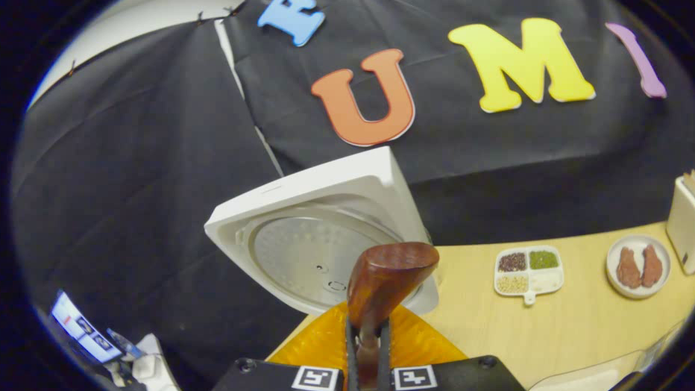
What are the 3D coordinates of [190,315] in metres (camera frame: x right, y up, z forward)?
(-0.696, -0.571, 0.752)

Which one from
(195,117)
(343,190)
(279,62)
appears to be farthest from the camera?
(195,117)

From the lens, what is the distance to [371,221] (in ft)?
0.545

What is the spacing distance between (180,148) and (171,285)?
2.101ft

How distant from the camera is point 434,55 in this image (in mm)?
515

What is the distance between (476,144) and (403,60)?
33.1 cm

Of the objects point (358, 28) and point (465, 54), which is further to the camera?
point (358, 28)

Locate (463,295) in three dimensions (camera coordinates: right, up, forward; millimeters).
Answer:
(246, -241, 429)

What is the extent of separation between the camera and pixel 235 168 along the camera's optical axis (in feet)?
2.871

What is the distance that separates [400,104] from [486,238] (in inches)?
20.09

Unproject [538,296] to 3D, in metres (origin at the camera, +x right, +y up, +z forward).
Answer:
(0.369, -0.218, 0.316)

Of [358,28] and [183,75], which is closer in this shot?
[358,28]

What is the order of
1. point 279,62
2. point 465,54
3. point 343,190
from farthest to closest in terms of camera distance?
point 279,62 → point 465,54 → point 343,190

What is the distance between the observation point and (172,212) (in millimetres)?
779

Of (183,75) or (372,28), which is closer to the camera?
(372,28)

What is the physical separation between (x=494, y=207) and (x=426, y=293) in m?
0.517

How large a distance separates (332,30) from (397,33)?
0.674 feet

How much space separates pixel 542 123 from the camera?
42.9 cm

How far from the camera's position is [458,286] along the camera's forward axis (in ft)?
1.515

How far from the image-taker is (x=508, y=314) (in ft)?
1.057

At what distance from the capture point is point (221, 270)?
927 mm

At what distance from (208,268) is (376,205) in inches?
40.46

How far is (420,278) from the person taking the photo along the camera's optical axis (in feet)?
0.256
